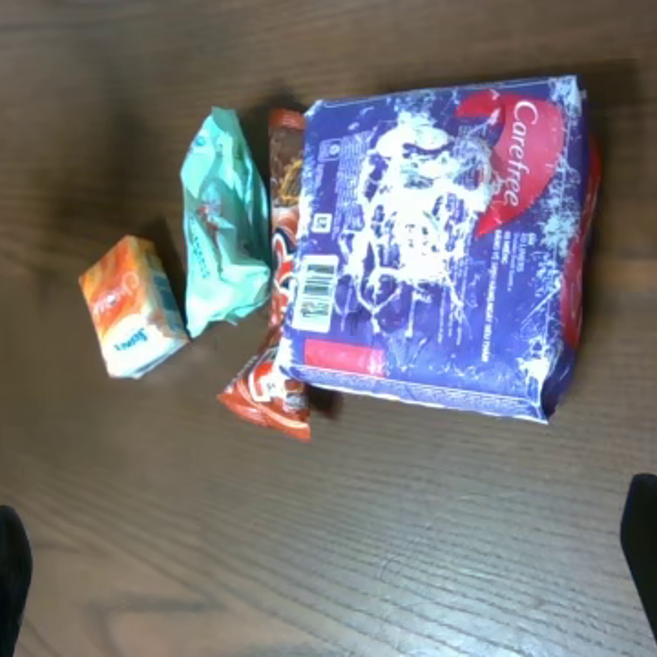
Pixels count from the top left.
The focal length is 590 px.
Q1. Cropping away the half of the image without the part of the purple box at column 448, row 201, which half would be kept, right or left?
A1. right

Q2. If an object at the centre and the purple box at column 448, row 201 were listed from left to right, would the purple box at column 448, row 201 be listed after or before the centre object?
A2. after

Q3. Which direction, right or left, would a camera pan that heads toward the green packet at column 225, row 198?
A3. left

